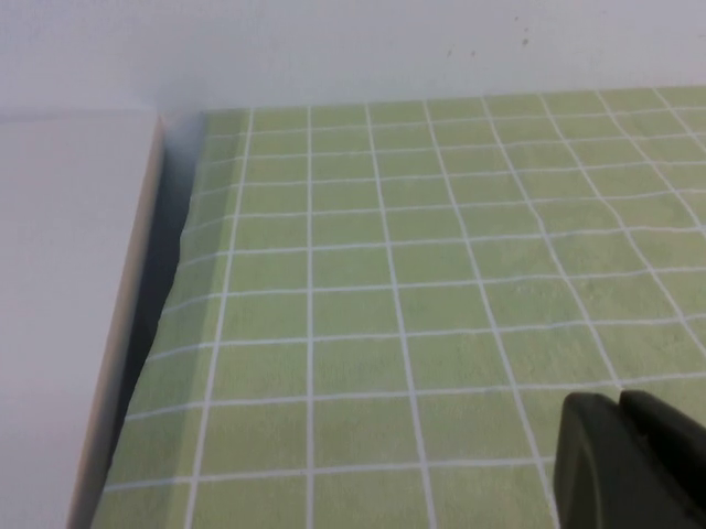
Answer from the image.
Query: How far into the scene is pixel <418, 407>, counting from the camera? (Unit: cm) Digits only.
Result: 33.0
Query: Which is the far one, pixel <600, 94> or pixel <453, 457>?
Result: pixel <600, 94>
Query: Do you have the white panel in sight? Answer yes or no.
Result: yes
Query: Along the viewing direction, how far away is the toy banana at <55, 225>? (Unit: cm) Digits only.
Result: can't see any toy banana
